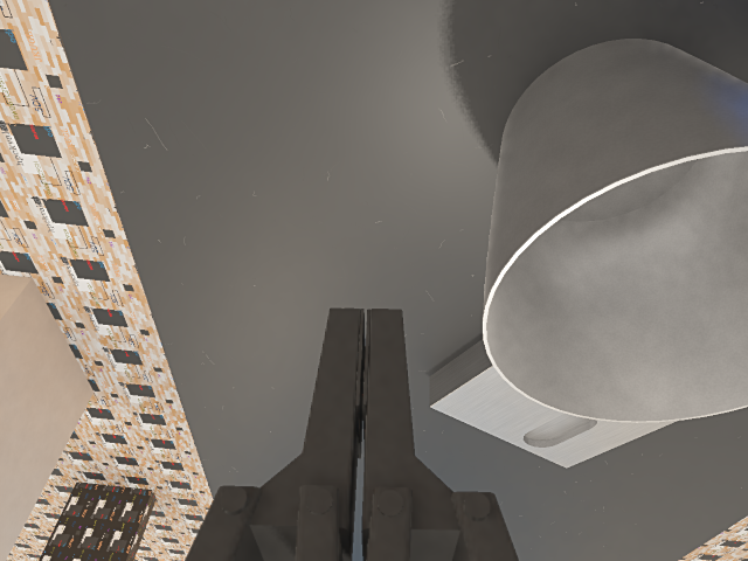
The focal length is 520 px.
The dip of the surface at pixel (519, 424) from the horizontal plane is 0°.
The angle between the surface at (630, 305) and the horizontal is 81°.
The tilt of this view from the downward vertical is 45°.
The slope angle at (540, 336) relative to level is 82°.
